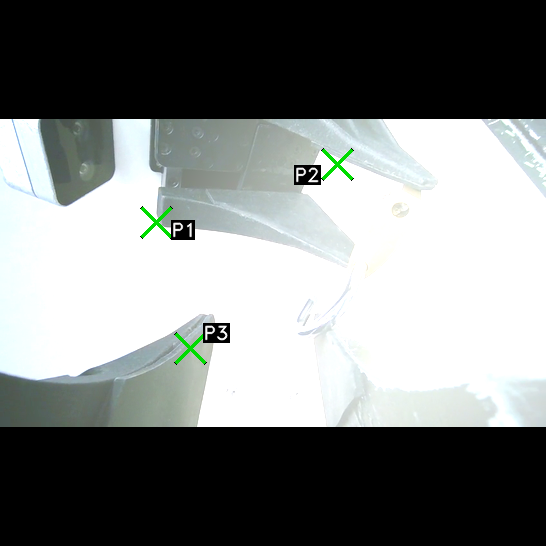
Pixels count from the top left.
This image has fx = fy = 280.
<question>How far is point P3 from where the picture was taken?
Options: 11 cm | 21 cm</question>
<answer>11 cm</answer>
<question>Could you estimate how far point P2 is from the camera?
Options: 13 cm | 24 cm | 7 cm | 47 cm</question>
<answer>47 cm</answer>
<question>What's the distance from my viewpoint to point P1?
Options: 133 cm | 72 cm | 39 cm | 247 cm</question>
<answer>72 cm</answer>
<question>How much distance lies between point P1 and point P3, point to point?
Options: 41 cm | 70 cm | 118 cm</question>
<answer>70 cm</answer>
